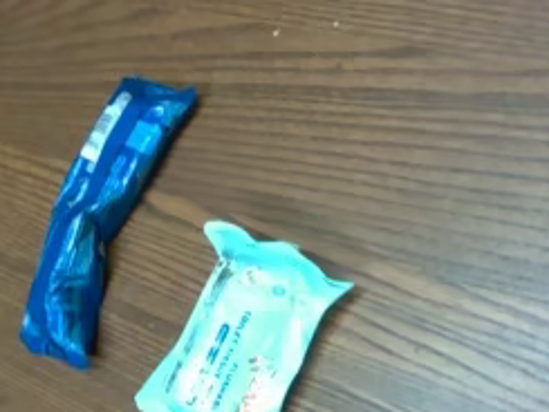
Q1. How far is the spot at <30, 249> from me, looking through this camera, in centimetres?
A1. 48.8 cm.

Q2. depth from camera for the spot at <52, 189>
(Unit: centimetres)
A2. 49.4 cm.

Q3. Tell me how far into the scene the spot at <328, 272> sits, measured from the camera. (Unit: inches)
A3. 16.0 in.

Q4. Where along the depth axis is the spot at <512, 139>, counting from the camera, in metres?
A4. 0.391 m.

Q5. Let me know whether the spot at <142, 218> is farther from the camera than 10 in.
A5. Yes.

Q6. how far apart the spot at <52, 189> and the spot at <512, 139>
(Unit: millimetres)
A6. 295 mm.

